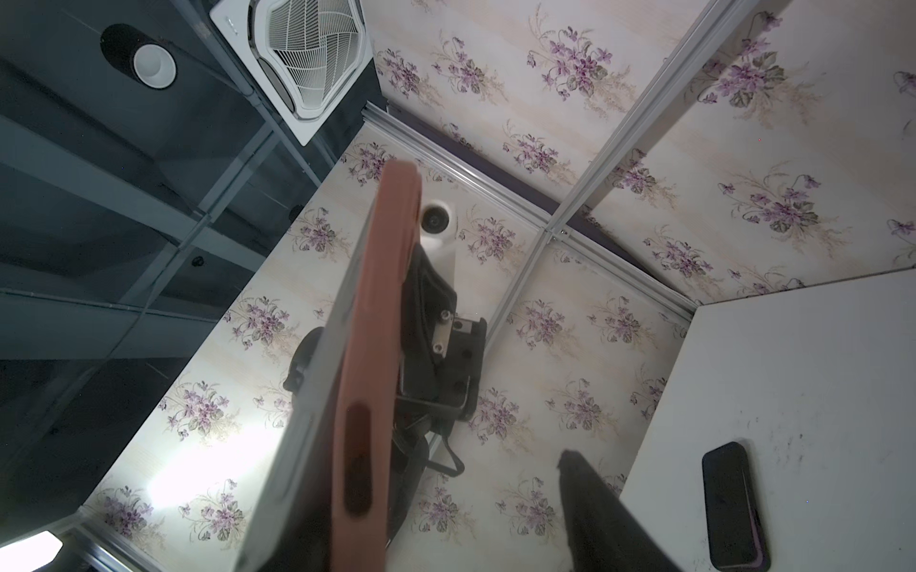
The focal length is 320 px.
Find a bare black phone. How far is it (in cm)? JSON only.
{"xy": [733, 515], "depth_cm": 42.7}
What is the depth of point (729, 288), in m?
0.658
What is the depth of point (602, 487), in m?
0.077
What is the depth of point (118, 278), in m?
2.049
